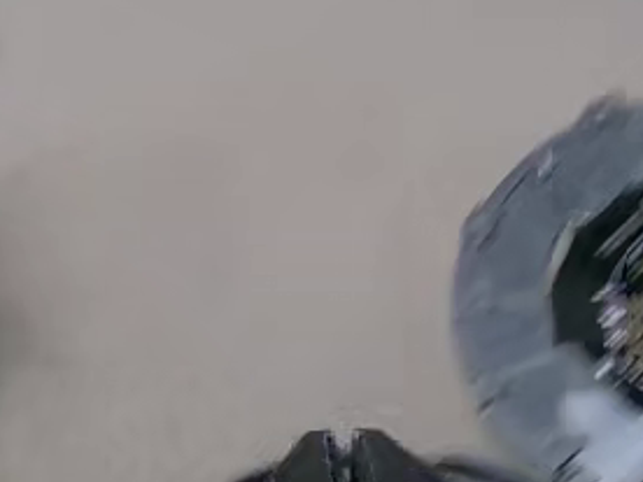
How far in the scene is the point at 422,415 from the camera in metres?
0.187

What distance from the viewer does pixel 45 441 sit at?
193 millimetres

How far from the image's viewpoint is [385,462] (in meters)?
0.089

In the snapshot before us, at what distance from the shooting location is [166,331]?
0.693 ft

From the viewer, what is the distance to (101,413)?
197 millimetres

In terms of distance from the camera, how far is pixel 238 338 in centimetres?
20.7

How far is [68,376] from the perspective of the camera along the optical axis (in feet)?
0.675

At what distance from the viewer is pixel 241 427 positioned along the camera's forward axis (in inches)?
7.43

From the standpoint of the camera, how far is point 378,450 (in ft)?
0.299
